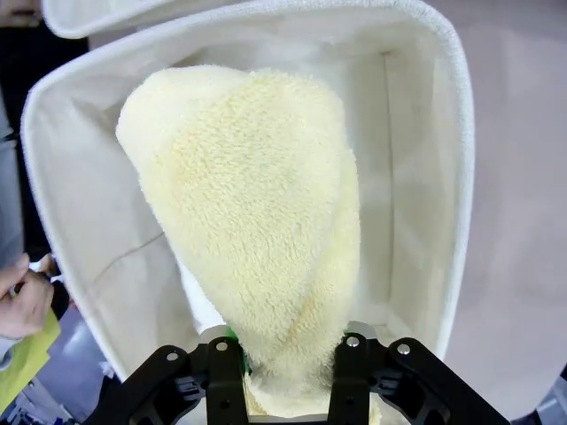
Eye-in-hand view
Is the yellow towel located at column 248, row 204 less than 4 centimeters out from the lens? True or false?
false
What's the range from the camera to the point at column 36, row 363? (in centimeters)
Approximately 103.3 centimeters.
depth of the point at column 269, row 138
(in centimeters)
The point at column 269, row 138 sits about 9.0 centimeters away.
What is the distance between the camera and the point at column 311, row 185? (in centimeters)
Roughly 9.4 centimeters.
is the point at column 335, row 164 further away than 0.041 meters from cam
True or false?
true
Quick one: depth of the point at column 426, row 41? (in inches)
It's roughly 4.5 inches from the lens.
